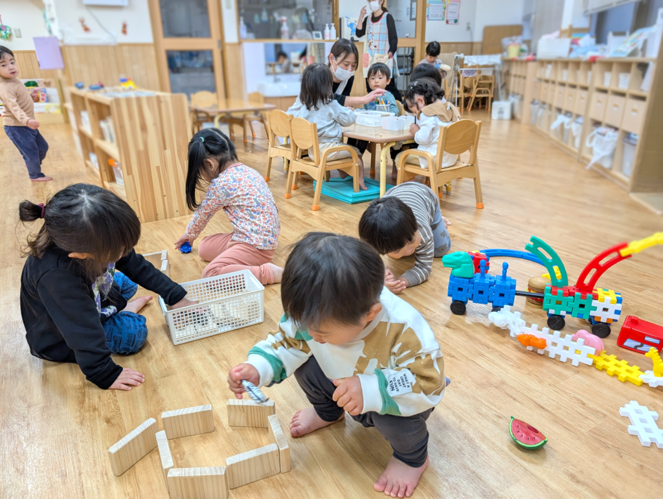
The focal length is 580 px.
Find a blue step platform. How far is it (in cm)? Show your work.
Location: (348, 192)
Endpoints: (313, 188), (392, 187)
Size in pixels = √((392 − 313)² + (188 − 187)²) = 79 px
Actual size ≈ 33.0 cm
Distance = focal length × actual size / size in pixels = 580 × 33.0 / 79 = 242.3 cm
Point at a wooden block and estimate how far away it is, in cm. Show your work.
Location: (198, 483)
Endpoints: (168, 483), (227, 483)
Size in pixels = 227 − 168 = 59 px
Actual size ≈ 9.7 cm
Distance = focal length × actual size / size in pixels = 580 × 9.7 / 59 = 95.4 cm
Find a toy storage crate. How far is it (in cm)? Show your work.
Location: (216, 306)
Endpoints: (168, 325), (264, 288)
Size in pixels = √((264 − 168)² + (325 − 288)²) = 103 px
Actual size ≈ 24.4 cm
Distance = focal length × actual size / size in pixels = 580 × 24.4 / 103 = 137.4 cm
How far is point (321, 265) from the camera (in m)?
0.819
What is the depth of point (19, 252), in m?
1.793
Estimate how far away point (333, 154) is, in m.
2.284
